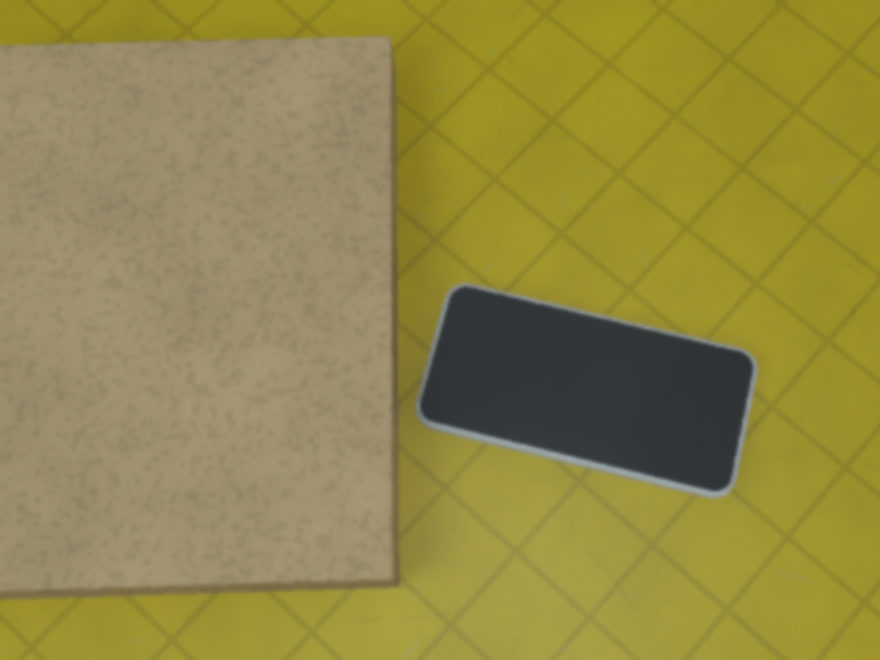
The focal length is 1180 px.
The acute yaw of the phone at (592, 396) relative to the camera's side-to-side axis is 15 deg.
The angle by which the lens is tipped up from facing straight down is 19 deg.
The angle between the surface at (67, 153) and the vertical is 90 deg.
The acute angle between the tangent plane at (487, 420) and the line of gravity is 90 deg.
